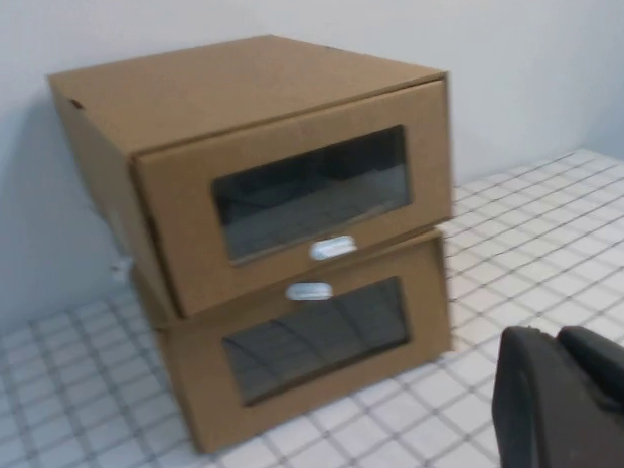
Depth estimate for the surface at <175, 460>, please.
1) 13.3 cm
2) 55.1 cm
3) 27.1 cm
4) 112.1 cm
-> 2
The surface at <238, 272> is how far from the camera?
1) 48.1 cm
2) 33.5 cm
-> 1
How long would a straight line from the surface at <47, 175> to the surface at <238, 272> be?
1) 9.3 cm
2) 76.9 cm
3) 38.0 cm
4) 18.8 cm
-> 3
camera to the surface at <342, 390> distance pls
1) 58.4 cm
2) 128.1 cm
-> 1
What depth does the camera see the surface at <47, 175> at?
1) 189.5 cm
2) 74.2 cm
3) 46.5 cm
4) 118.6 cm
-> 2
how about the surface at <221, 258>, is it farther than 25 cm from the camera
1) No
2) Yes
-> 2
